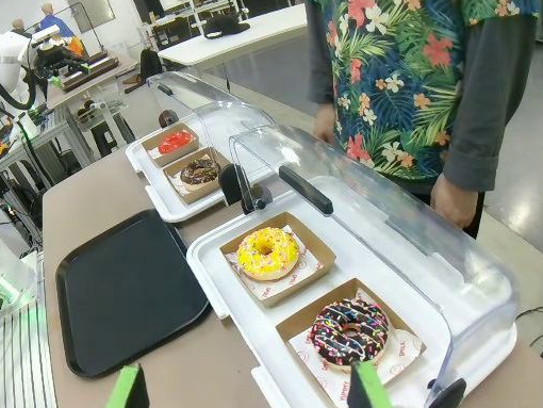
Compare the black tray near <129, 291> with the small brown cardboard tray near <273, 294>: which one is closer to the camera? the small brown cardboard tray
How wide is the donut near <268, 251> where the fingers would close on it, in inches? 3.6 in
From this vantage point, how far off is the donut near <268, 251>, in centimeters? 58.6 cm
